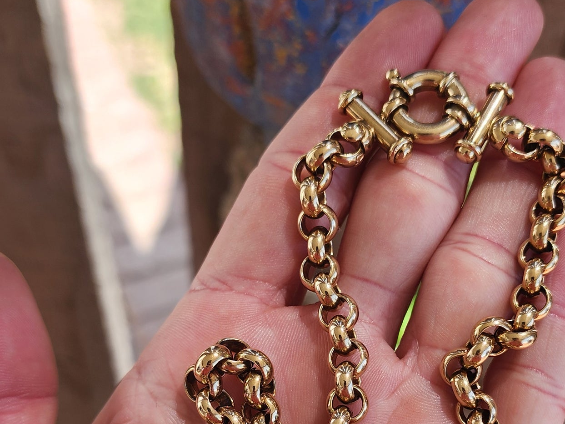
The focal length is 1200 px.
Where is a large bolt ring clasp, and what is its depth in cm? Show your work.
Position in the image: (436, 130)
Opposite edges: (341, 109), (498, 114)
Size in pixels = sqrt((498 - 341)**2 + (114 - 109)**2) = 157 px
Real size ~ 3.3 cm
Depth = focal length * real size / size in pixels = 1200 * 3.3 / 157 = 25.2 cm
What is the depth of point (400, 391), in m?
0.260
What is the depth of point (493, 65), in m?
0.258
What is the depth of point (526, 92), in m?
0.258
